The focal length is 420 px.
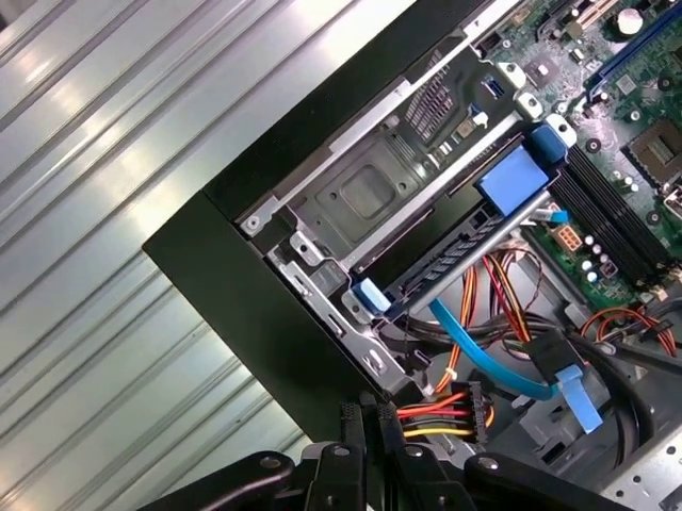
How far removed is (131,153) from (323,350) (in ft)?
0.91

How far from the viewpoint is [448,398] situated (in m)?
0.18

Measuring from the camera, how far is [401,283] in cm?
19.8

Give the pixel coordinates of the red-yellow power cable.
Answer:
(440, 431)

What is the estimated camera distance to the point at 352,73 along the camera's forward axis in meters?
0.18

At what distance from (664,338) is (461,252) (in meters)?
0.20

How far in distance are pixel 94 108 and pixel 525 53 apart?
0.36m

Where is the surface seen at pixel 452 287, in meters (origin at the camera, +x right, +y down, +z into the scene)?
(0.091, 0.022, 0.346)

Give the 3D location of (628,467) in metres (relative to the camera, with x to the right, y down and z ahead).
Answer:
(0.132, 0.095, 0.191)

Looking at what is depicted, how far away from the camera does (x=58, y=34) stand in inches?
13.73

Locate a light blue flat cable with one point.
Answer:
(472, 352)

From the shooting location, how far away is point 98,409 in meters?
0.36

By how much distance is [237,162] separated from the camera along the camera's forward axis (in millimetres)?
176

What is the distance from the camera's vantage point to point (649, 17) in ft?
1.08

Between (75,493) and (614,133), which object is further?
(75,493)

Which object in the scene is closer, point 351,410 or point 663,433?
point 351,410

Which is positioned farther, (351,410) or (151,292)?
(151,292)

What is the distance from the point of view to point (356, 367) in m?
0.18

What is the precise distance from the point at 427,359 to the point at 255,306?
0.462 ft
